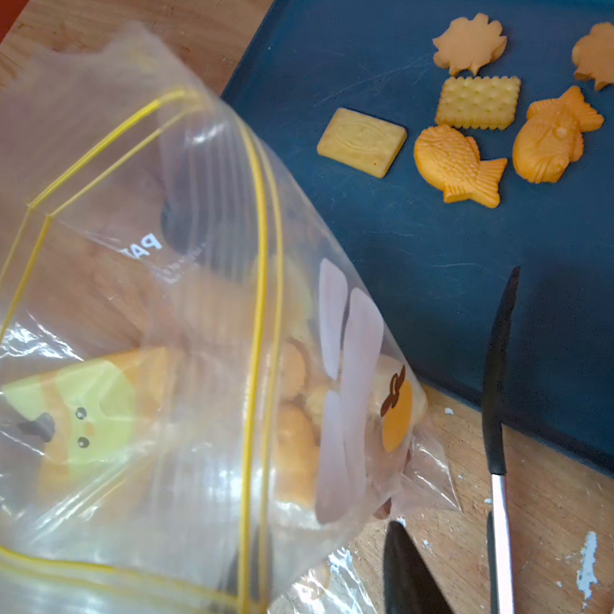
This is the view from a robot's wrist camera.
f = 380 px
<question>For the cookies to end up horizontally centred in the image, which way sideways does it need to move? Return JSON.</question>
<answer>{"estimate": "left"}</answer>
<question>Tell me whether the cookies needs to go down or up in the image to reach the blue tray at (592, 360). Return JSON.</question>
<answer>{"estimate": "down"}</answer>
<question>Would you say one of the cookies is narrower than 7.6 cm? Return JSON.</question>
<answer>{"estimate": true}</answer>
<question>If the robot picked up the cookies, which horizontal direction would it need to carry it to reach the blue tray at (592, 360)? Return JSON.</question>
<answer>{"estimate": "right"}</answer>
